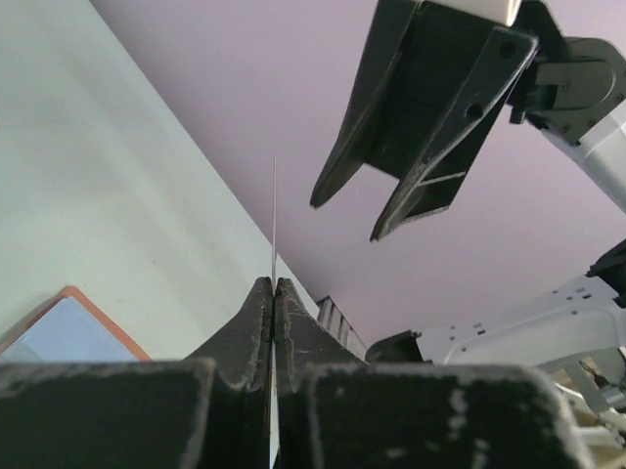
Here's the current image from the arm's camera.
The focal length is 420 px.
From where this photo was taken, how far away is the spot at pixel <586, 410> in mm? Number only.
1160
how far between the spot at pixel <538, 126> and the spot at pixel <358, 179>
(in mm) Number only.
417
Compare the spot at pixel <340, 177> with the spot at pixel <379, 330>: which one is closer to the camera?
spot at pixel <340, 177>
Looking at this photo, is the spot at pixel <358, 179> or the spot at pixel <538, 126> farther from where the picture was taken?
spot at pixel <358, 179>
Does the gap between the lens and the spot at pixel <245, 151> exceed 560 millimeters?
yes
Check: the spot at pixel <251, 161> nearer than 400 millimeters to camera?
no
